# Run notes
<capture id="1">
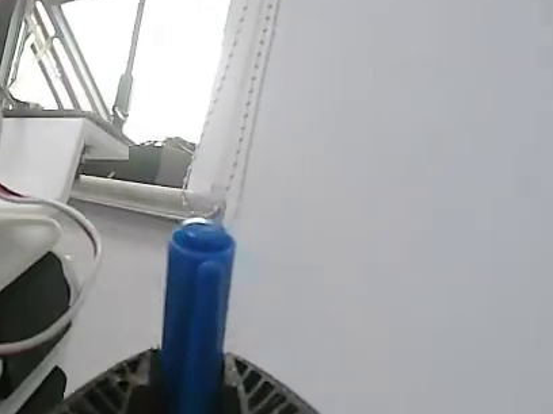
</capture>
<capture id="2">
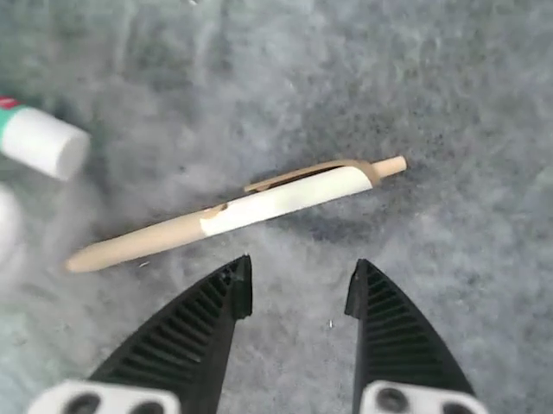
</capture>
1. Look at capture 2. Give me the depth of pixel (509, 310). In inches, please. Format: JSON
{"value_in": 6.2}
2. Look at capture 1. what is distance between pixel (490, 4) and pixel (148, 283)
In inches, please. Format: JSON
{"value_in": 16.6}
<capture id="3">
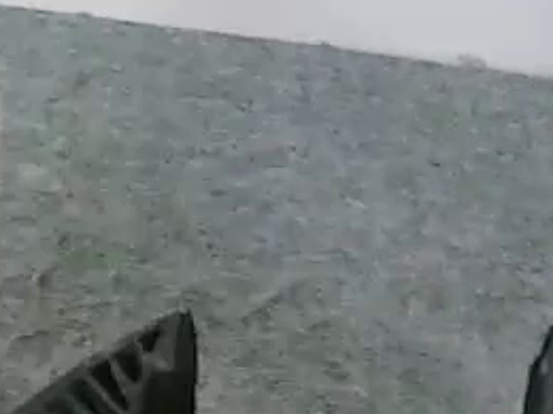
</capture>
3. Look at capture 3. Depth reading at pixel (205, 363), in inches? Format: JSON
{"value_in": 12.3}
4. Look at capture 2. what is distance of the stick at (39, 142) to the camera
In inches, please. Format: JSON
{"value_in": 5.8}
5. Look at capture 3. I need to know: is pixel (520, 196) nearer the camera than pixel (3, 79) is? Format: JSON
{"value": true}
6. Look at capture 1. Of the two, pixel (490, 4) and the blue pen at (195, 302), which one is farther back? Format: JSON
{"value": "pixel (490, 4)"}
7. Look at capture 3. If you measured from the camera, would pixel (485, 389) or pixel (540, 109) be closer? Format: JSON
{"value": "pixel (485, 389)"}
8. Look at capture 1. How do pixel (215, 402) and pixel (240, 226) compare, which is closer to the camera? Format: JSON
{"value": "pixel (215, 402)"}
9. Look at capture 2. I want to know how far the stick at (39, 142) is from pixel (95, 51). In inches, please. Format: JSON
{"value_in": 1.6}
